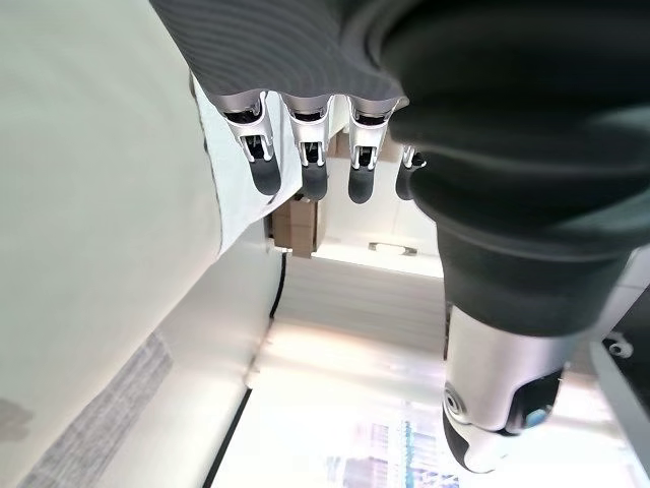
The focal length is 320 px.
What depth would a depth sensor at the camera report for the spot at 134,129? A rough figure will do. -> Approximately 38 centimetres.
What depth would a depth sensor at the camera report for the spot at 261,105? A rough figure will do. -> Approximately 11 centimetres.
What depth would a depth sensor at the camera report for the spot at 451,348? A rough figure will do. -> Approximately 7 centimetres.
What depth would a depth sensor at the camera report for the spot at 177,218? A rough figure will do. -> Approximately 50 centimetres.
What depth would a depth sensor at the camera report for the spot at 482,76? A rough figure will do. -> Approximately 5 centimetres.
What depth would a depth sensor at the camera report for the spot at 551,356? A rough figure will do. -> Approximately 6 centimetres.
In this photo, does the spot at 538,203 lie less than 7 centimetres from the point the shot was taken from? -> Yes
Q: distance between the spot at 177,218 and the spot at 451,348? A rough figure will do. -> They're about 52 centimetres apart.
